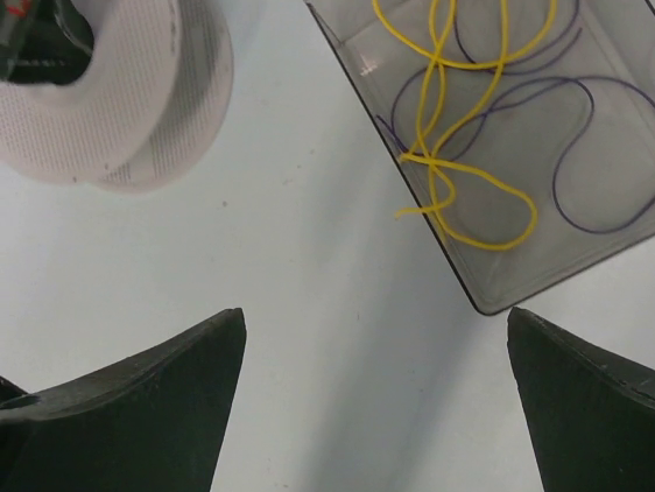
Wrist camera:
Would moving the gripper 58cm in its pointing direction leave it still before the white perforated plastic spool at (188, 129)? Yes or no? no
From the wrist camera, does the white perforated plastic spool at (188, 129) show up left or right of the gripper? left
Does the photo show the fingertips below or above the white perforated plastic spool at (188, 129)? below
